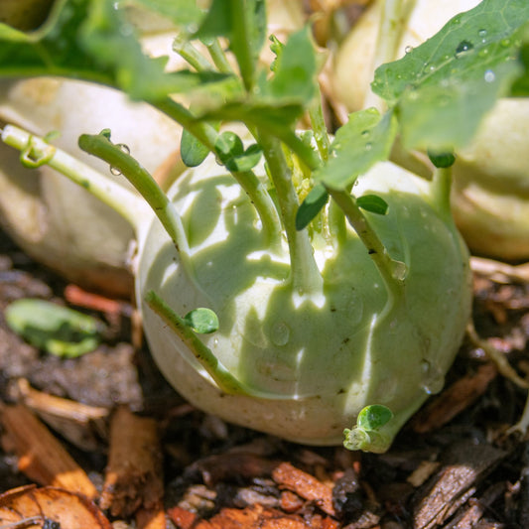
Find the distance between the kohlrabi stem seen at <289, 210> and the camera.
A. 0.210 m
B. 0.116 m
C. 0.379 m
A
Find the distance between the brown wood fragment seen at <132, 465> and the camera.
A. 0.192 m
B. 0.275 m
B
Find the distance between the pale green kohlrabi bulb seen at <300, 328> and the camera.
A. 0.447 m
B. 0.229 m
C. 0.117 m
B
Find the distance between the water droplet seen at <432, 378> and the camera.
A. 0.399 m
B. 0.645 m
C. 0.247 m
C
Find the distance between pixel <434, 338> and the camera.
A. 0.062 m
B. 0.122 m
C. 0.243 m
C
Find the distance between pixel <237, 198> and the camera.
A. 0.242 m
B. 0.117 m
A
